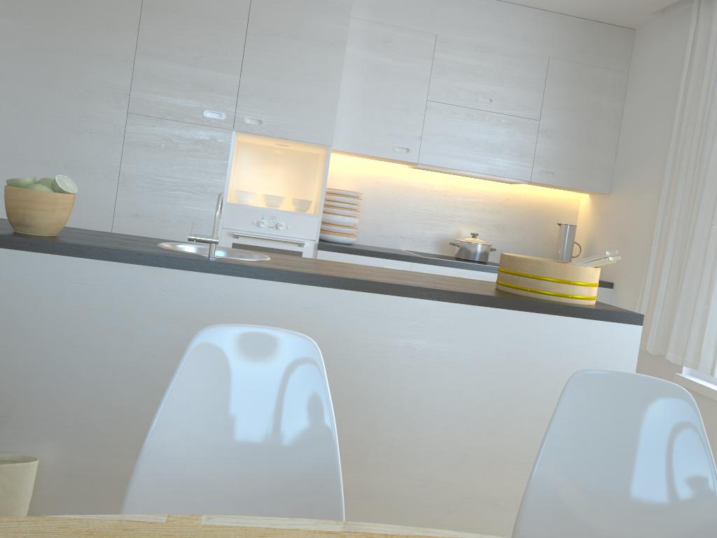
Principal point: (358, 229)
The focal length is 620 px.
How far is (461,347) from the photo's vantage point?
6.83 feet

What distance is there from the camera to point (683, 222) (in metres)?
3.46

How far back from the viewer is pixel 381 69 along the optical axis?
4012mm

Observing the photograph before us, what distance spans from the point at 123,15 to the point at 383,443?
283 centimetres

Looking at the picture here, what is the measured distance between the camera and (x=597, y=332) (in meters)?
2.16

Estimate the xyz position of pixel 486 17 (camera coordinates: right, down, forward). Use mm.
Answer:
(853, -1412, 4116)

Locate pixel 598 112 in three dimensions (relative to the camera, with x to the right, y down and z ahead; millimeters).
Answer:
(1658, -811, 4283)

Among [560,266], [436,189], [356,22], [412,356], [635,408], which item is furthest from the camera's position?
[436,189]

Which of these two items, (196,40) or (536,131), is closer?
(196,40)

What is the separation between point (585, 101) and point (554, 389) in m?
2.71

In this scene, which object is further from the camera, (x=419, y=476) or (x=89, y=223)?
(x=89, y=223)

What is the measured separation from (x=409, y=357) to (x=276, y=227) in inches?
74.4

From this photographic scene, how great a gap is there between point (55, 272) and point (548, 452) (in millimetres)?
1457

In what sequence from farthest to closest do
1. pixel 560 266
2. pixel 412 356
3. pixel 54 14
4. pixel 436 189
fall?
1. pixel 436 189
2. pixel 54 14
3. pixel 560 266
4. pixel 412 356

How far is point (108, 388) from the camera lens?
1895 mm

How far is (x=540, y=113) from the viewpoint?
422cm

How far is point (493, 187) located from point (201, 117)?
7.12 feet

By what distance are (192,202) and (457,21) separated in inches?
81.8

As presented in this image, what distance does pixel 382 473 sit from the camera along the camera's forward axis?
2.06 metres

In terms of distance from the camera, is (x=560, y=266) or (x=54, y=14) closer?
(x=560, y=266)

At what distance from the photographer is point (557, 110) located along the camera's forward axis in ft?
13.9

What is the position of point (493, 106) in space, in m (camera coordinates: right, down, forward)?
(0.90, -0.82, 4.15)

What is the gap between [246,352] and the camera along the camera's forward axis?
4.16ft
